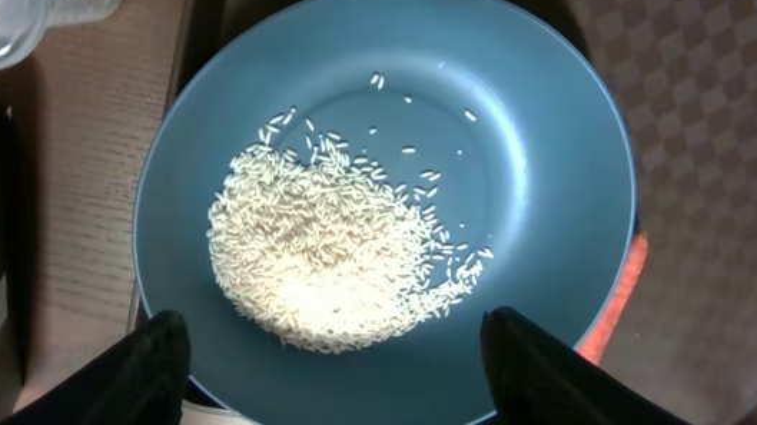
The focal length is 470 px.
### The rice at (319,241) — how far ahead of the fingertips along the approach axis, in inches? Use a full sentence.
Along the tool axis, the rice at (319,241) sits beyond the tool tip by 4.5 inches.

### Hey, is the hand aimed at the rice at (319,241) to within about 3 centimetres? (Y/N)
N

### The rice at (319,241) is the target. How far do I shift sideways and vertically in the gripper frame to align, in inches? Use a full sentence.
To center the rice at (319,241) on the tool axis, the gripper moves 0.3 inches to the left and 2.3 inches down.

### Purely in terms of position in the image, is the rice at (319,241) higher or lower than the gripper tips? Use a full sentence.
In the image, the rice at (319,241) appears higher than the gripper tips.

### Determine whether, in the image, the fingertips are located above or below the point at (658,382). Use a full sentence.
In the image, the fingertips are above the point at (658,382).

